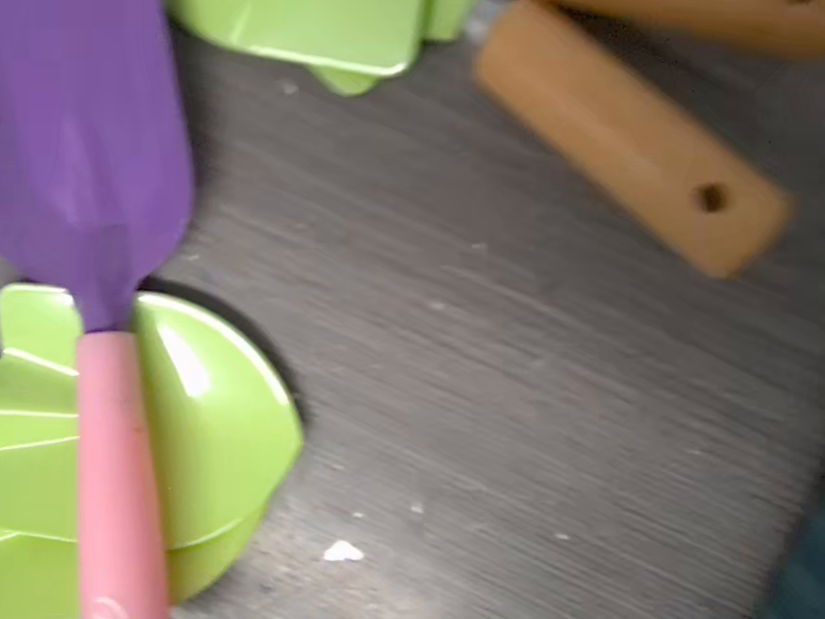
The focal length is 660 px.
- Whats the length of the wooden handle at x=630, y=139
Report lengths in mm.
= 78
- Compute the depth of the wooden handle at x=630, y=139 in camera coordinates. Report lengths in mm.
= 153
